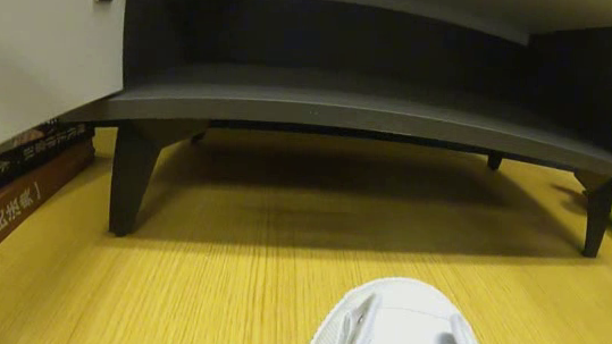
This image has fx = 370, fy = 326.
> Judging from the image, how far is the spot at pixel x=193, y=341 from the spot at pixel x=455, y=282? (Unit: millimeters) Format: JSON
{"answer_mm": 191}
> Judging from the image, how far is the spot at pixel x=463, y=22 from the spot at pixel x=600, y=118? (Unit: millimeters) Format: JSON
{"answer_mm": 242}
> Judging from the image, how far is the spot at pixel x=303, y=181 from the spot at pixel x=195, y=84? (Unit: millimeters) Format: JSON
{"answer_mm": 167}
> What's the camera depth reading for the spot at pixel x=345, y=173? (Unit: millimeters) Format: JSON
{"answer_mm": 420}
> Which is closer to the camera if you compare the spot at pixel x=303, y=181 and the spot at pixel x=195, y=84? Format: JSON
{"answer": "spot at pixel x=195, y=84"}
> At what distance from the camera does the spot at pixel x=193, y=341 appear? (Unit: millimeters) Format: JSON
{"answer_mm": 174}
